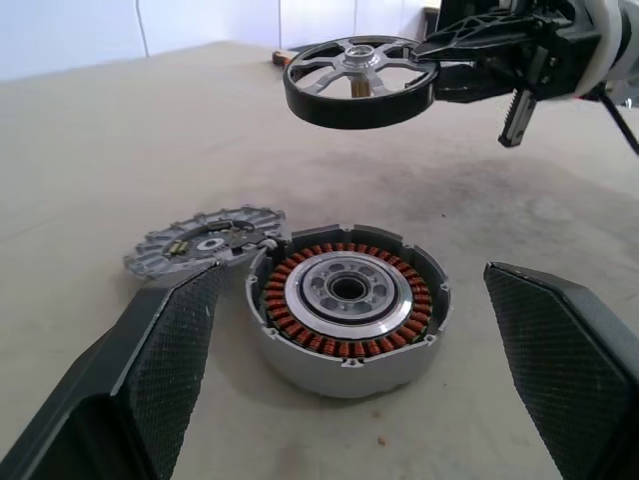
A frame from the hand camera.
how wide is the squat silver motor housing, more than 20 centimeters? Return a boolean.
False
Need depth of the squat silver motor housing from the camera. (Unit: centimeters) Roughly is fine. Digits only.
15
